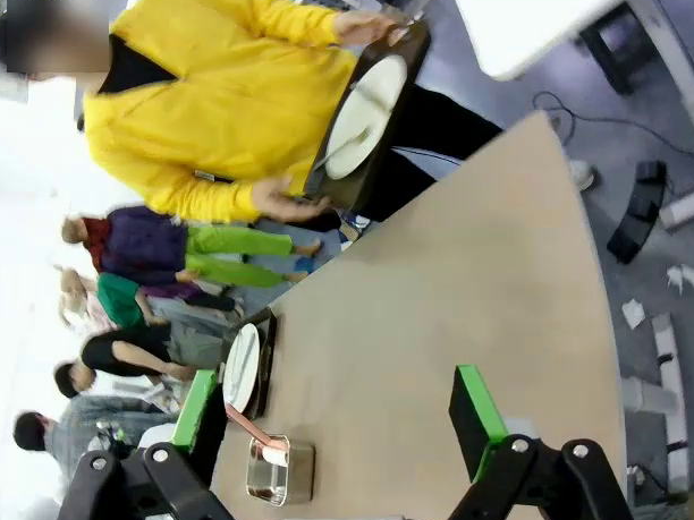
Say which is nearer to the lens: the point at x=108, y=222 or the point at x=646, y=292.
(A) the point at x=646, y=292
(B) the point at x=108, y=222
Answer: A
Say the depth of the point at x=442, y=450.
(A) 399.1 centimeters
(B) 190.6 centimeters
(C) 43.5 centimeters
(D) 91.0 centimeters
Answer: C
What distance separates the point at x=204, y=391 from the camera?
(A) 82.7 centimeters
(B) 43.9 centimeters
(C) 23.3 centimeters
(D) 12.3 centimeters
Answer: D
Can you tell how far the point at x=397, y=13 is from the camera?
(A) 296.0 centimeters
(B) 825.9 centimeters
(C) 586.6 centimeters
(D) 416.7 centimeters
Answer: A
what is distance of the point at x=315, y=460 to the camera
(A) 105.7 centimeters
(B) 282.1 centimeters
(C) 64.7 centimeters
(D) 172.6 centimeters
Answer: C
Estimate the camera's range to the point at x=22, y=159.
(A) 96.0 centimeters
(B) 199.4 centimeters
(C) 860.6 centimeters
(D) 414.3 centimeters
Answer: D
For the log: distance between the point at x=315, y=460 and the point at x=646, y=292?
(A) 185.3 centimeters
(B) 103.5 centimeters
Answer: B
